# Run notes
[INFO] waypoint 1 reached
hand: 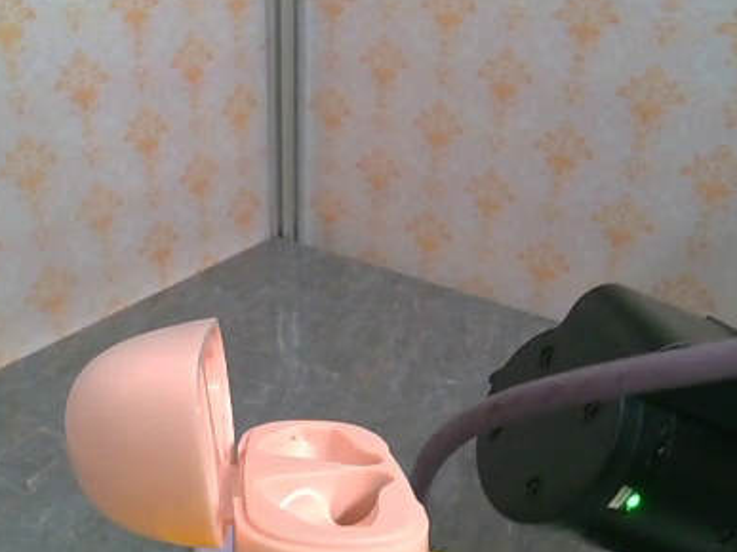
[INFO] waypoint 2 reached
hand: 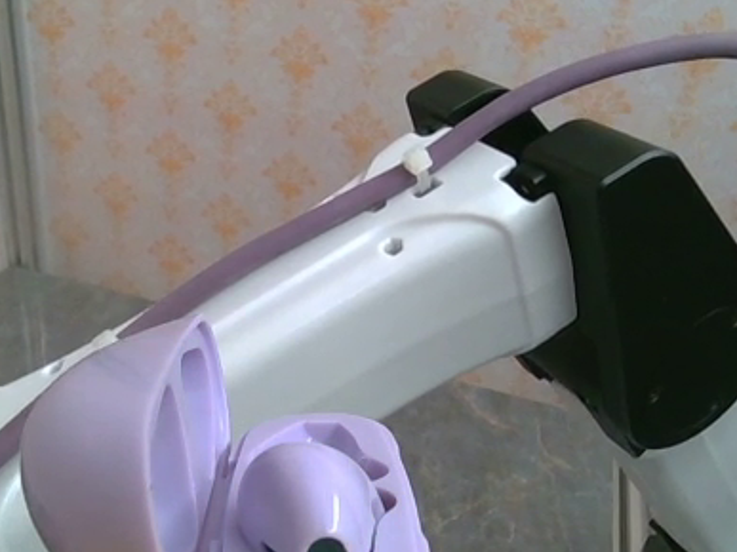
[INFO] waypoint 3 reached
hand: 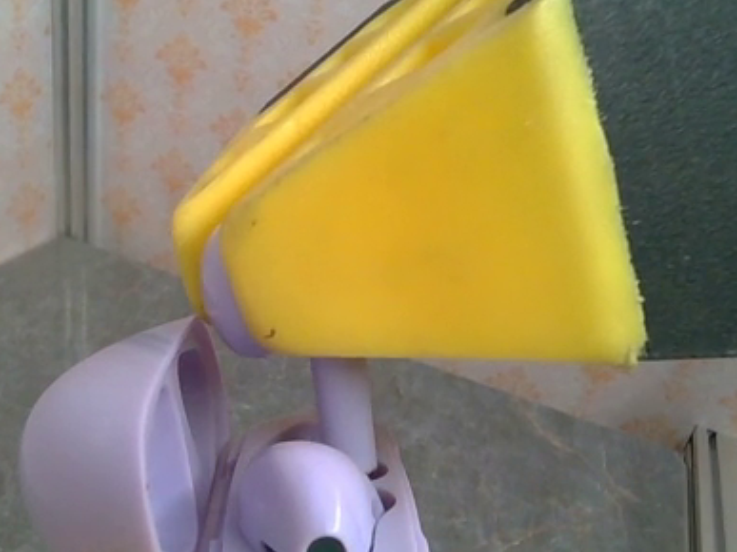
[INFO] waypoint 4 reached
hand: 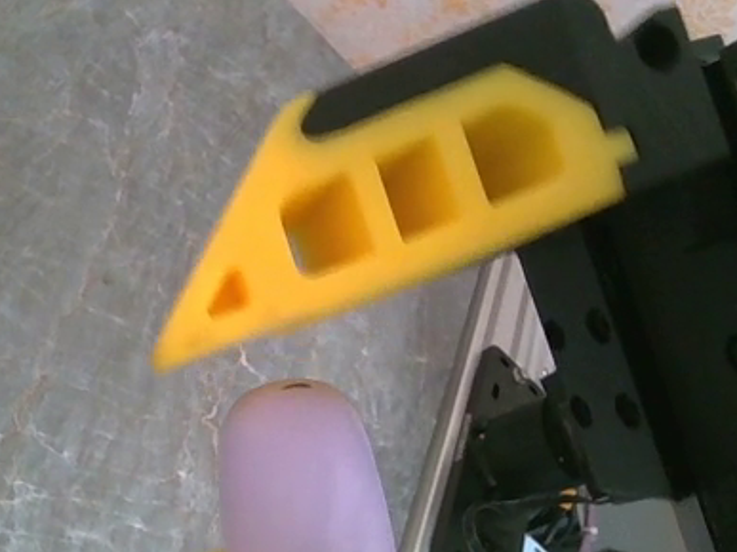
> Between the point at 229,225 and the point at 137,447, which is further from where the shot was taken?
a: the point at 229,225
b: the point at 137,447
b
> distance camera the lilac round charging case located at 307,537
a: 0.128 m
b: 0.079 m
b
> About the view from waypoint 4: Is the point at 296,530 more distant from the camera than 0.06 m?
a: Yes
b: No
a
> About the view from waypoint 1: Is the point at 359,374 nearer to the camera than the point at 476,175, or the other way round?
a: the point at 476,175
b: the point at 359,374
b
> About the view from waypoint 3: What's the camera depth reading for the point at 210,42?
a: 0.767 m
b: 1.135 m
a
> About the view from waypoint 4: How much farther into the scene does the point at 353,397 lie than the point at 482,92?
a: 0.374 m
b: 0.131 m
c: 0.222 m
a
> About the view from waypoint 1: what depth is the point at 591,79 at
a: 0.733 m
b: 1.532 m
a
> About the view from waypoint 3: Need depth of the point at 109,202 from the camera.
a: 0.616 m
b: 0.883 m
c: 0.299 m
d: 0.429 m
b
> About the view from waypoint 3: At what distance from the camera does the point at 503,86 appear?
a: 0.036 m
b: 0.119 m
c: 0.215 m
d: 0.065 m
d
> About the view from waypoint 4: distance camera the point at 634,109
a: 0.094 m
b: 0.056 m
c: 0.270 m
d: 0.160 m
a
